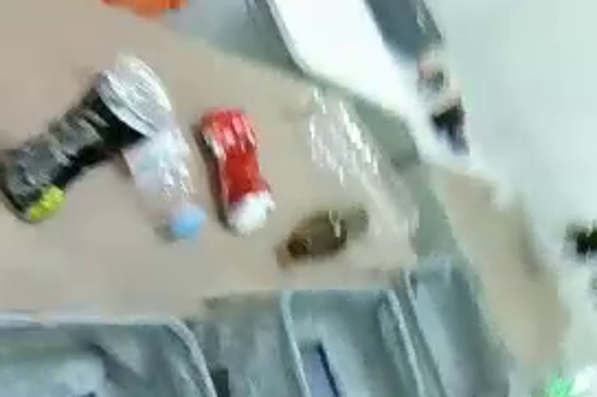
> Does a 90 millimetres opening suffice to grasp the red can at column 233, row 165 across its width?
yes
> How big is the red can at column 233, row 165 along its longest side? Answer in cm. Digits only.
13.1
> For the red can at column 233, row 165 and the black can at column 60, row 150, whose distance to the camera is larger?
red can
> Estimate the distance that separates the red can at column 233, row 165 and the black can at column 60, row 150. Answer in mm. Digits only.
295
